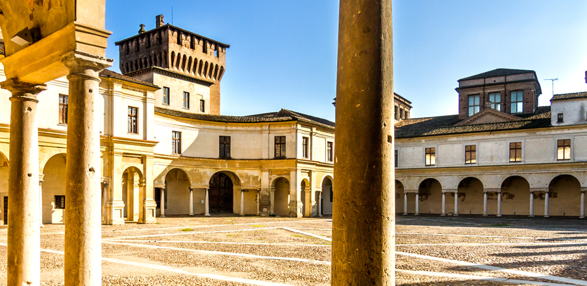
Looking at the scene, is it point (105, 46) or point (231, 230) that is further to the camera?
point (231, 230)

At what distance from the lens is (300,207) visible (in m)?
39.9

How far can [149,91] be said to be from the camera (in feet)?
101

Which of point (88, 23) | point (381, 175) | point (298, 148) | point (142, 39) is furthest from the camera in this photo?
point (142, 39)

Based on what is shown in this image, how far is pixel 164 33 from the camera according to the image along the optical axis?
45272 millimetres

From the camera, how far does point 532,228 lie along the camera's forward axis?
1137 inches

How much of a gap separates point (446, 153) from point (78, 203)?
1643 inches

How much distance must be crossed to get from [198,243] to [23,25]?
41.6 ft

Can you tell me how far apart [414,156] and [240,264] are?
115ft

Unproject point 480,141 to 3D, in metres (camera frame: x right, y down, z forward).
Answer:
(15.51, -0.19, 42.98)

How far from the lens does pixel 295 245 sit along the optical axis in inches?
719

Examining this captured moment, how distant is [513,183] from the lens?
142ft

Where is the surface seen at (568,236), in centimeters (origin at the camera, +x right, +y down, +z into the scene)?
(1207, 413, 2314)

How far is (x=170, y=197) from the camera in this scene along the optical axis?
38.3 metres

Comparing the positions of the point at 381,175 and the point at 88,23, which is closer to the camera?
the point at 381,175

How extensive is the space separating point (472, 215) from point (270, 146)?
18.6 m

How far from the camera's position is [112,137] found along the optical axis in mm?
28384

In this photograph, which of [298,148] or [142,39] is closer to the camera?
[298,148]

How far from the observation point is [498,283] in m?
11.1

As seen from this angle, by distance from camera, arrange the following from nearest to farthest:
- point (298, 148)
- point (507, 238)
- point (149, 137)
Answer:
point (507, 238)
point (149, 137)
point (298, 148)

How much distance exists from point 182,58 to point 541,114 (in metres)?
33.0

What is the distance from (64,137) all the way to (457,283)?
2248 centimetres

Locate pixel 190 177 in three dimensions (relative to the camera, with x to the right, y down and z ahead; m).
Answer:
(-7.79, 2.56, 36.68)
